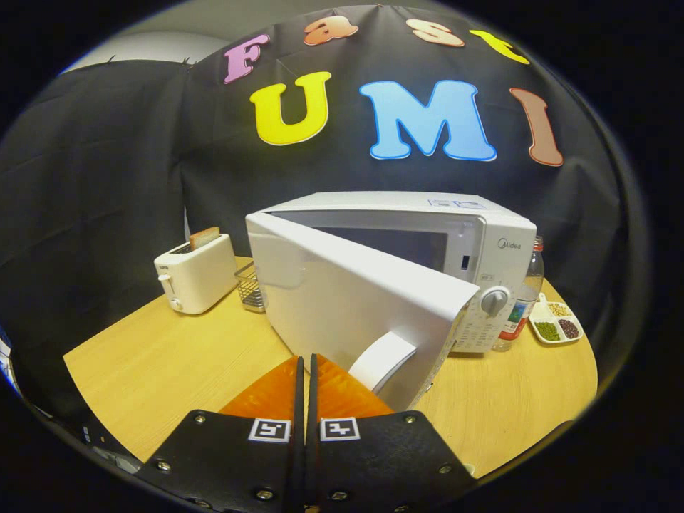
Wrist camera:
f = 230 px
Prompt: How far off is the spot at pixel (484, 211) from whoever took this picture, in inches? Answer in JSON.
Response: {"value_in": 10.3}

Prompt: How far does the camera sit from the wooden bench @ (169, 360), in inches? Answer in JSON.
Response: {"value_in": 12.1}

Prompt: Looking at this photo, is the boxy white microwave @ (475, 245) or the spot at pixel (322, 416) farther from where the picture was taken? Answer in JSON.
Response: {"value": "boxy white microwave @ (475, 245)"}

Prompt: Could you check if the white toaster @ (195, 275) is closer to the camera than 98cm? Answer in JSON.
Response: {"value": true}

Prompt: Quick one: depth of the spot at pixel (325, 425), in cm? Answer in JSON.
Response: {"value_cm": 6.1}

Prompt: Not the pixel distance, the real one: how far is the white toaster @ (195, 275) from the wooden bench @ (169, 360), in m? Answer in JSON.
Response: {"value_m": 0.227}

